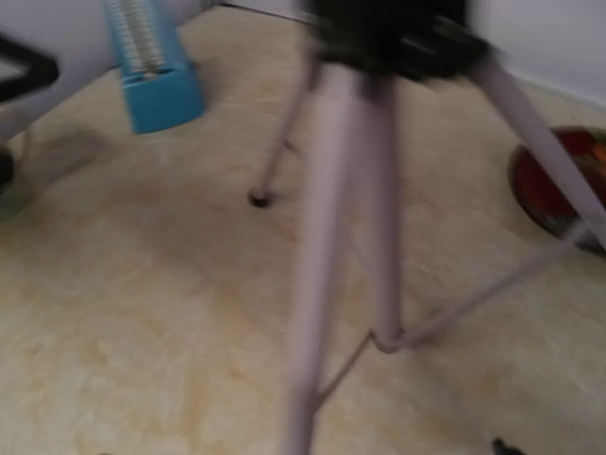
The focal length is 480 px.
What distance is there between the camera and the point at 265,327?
0.379 meters

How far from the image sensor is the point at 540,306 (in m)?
0.347

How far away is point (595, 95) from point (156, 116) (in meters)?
0.529

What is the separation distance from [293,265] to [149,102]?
29.8 cm

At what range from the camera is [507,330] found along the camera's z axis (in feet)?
1.116

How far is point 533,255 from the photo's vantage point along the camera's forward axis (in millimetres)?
378

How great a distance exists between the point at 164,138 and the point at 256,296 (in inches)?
10.87

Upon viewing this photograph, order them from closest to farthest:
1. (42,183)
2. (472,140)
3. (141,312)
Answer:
(141,312) < (472,140) < (42,183)

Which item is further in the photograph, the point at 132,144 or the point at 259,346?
the point at 132,144

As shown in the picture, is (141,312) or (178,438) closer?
(178,438)

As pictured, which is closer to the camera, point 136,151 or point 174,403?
point 174,403

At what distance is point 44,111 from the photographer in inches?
28.43

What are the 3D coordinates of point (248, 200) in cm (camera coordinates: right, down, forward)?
(-5.0, -2.7, 47.9)

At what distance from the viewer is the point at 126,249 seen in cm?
46.3

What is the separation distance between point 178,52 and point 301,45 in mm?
200

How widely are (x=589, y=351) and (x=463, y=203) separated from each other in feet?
0.564

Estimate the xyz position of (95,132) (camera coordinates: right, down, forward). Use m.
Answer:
(-0.276, -0.130, 0.622)

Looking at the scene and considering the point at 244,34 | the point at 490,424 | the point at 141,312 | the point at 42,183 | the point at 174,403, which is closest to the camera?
the point at 490,424

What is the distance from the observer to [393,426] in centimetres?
30.9

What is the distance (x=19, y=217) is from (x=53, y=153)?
0.388 ft

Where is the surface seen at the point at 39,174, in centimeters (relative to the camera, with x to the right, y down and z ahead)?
(-32.5, -6.6, 56.1)

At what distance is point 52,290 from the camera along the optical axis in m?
0.443

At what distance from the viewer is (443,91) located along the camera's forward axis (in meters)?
0.552
